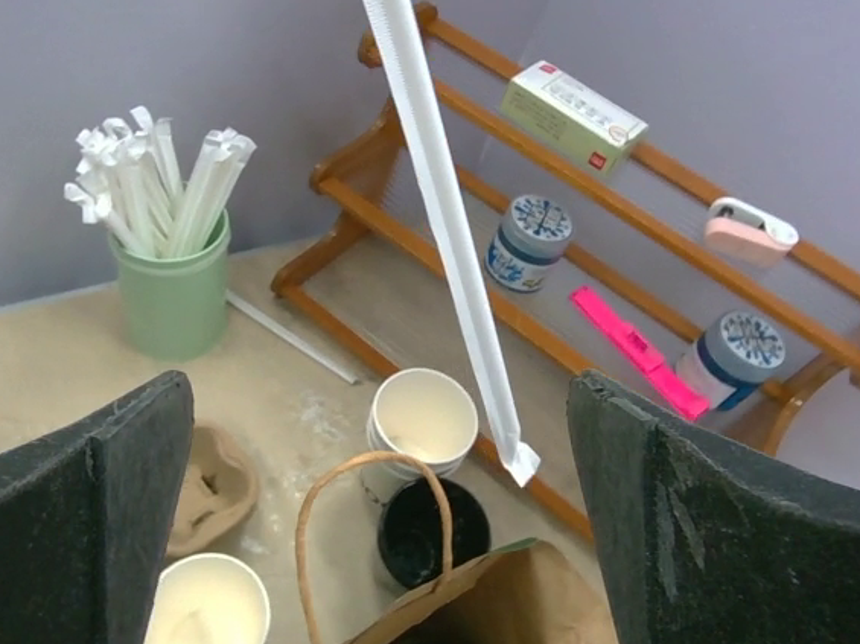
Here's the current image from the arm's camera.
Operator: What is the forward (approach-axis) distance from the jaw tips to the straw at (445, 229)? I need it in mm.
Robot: 61 mm
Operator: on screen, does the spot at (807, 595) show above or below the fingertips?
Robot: below
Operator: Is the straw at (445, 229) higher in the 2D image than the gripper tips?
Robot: yes
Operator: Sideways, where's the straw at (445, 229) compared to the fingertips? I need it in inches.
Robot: 0.7 in to the right
